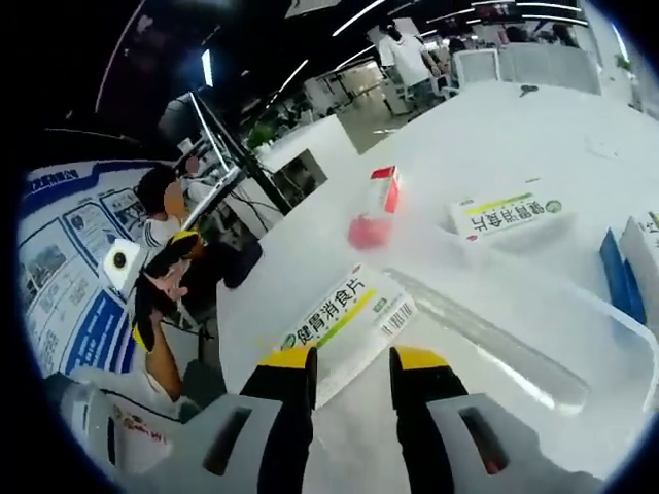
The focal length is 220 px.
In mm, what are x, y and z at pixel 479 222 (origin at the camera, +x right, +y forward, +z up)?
(106, 161, 24)

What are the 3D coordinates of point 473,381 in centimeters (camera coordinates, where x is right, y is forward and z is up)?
(8.1, 11.1, -8.8)

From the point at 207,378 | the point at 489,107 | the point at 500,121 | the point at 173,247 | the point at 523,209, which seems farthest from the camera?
the point at 207,378

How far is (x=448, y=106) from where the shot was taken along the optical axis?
1.695 feet

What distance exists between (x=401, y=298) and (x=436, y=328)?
0.129ft

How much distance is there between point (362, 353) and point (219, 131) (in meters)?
0.70

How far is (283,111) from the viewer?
3939mm

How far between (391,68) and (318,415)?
3.04 m

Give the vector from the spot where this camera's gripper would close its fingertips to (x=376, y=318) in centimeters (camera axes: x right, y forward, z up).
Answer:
(0.5, 2.0, 0.8)

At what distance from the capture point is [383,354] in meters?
0.16

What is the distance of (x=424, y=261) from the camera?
0.657ft

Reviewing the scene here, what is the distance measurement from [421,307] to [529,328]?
9.2cm

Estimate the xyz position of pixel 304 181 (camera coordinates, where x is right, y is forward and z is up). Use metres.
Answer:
(-0.481, 2.044, 0.686)

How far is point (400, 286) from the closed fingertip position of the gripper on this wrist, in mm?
48

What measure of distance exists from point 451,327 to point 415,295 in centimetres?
4.5

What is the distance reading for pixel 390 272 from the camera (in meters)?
0.21

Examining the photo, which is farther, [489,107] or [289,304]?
[489,107]

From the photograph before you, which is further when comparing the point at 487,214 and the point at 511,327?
the point at 487,214

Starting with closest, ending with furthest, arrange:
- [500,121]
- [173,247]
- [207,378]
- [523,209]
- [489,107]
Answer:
[523,209] < [173,247] < [500,121] < [489,107] < [207,378]

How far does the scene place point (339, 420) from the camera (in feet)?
0.43

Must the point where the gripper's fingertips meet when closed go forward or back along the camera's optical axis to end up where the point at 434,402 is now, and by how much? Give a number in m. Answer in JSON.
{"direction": "back", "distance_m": 0.074}

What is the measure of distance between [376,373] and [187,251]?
0.27 meters

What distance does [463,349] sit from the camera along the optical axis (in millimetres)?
130

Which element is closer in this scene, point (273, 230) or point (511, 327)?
point (511, 327)

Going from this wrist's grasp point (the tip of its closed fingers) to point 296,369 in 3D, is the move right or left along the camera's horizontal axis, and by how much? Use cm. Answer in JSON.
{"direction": "left", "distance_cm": 3.5}

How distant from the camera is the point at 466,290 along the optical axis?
15.9 centimetres

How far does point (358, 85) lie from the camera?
3682mm
